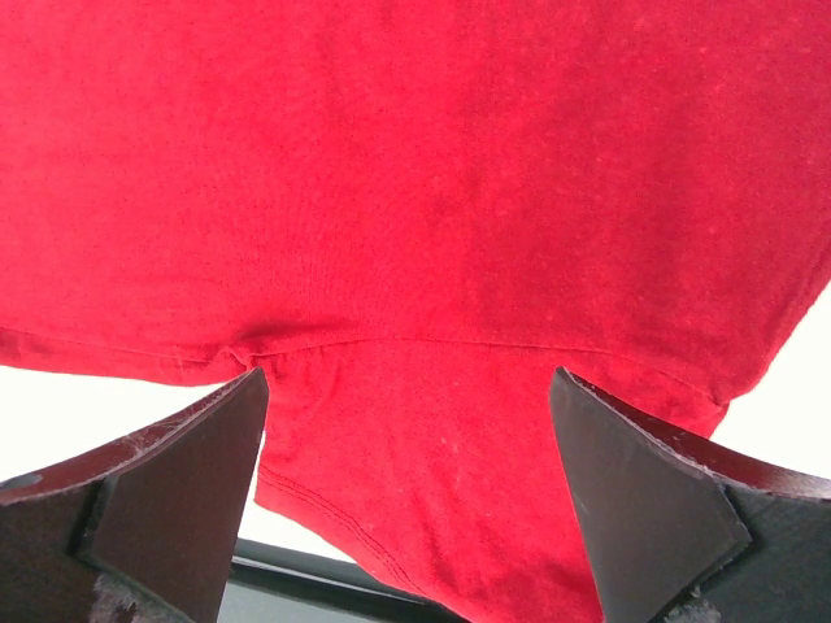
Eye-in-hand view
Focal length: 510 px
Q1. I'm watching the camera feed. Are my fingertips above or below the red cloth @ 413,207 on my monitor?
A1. Below.

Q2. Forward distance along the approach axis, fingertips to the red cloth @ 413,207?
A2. 3.9 in.

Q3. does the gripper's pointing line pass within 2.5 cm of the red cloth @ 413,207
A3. Yes

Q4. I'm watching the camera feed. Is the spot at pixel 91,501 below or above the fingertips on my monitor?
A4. Below.

